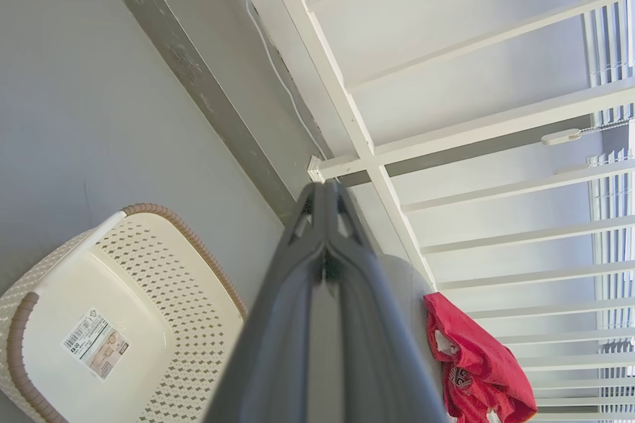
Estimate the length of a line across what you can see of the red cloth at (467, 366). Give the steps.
Real span ≈ 12.1 cm
Edge pixels: (443, 377), (509, 349)
Apparent span = √((509 − 443)² + (377 − 349)²) = 72 px
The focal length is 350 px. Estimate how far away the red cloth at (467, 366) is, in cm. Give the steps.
Distance from the camera = focal length × real span ÷ apparent span = 350 × 12.1 ÷ 72 = 58.8 cm
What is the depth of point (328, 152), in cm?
113.1
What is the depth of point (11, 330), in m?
0.26
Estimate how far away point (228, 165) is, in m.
0.78
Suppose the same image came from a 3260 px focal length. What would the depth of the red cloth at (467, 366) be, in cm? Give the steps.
Distance from the camera = focal length × real span ÷ apparent span = 3260 × 12.1 ÷ 72 = 547.9 cm
